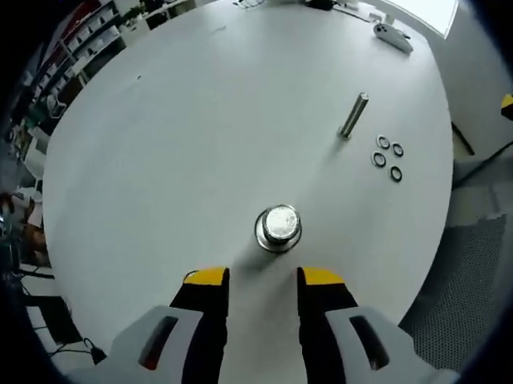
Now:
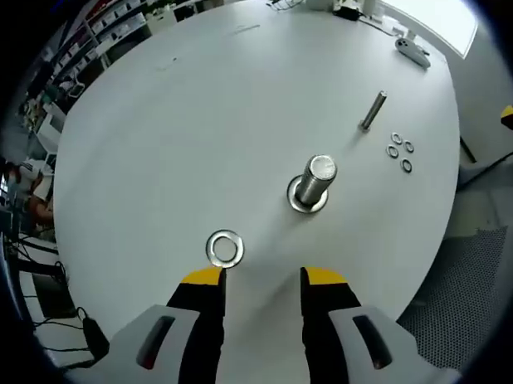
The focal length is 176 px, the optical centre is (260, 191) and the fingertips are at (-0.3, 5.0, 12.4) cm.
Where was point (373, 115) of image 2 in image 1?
[354, 121]
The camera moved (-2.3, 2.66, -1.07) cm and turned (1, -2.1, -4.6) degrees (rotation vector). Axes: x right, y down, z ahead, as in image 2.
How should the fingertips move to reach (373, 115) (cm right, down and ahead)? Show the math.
Match in image 1: (354, 121)
Lens distortion: too large to triangulate
Depth ≈ 15.9 cm
Right of the camera ≈ 13.0 cm
Down from the camera ≈ -8.7 cm
From the fingertips = (right, down, depth) - fingertips = (13.0, -8.7, 15.9) - (-0.3, 5.0, 12.4) = (13.3, -13.7, 3.5) cm
If I closed now, would that point be between the fingertips? no
